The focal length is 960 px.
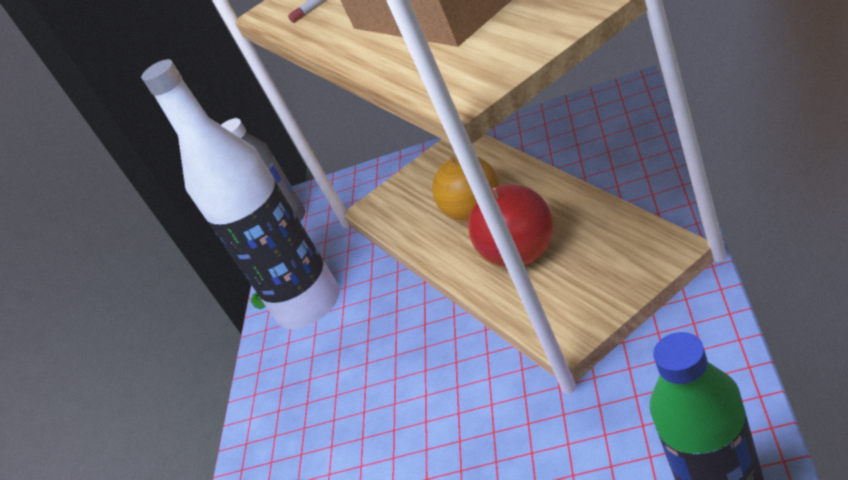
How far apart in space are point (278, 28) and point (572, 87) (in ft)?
5.95

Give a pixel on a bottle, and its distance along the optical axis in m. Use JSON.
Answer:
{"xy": [246, 208], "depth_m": 0.897}

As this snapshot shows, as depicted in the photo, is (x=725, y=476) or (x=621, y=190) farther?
(x=621, y=190)

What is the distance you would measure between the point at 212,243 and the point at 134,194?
115.7cm

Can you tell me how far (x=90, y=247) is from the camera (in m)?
2.96

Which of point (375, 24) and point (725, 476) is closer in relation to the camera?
point (725, 476)

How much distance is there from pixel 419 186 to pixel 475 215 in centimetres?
20.0

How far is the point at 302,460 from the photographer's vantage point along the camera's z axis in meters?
0.85

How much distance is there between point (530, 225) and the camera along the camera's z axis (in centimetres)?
86.3

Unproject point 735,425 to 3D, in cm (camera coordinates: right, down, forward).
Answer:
(19.1, 11.4, 58.9)

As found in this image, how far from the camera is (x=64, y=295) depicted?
280.2 centimetres

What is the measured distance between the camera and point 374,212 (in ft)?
3.50

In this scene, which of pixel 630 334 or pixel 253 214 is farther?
pixel 253 214

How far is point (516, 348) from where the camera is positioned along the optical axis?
0.85 m

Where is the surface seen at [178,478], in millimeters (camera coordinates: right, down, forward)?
(-527, 512, 2054)

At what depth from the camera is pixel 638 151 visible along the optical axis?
99.7cm

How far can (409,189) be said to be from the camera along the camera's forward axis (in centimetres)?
107.5

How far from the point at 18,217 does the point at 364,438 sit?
9.258 ft
